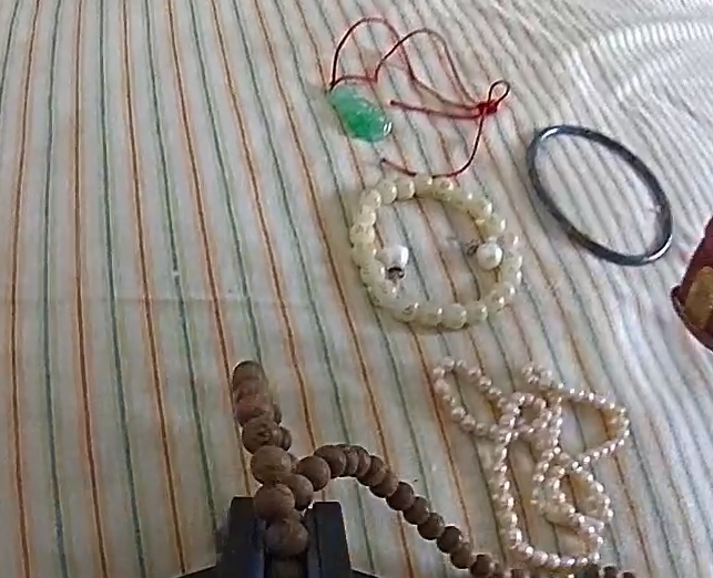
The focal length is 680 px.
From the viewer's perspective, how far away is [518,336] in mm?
213

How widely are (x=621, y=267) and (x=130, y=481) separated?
0.19 meters

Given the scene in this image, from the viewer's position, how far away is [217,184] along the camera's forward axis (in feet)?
0.70

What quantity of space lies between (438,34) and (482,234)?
11.7 centimetres

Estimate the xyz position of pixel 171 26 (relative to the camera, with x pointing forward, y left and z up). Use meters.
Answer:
(0.258, 0.073, 0.109)

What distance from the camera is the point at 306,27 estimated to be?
10.94 inches

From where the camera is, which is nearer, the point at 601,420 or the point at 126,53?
the point at 601,420

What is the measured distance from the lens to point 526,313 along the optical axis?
219 mm

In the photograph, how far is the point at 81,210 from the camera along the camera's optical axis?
19.6 cm

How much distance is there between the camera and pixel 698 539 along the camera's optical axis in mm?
187

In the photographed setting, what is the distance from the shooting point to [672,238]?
262mm

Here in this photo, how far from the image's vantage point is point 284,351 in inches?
7.35

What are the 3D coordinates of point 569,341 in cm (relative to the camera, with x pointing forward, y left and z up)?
(21.7, -7.0, -1.6)

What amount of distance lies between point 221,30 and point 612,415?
0.21 meters

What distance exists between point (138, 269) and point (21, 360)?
4.3 centimetres

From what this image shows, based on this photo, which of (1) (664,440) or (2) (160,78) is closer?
(1) (664,440)

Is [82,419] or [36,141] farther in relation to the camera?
[36,141]
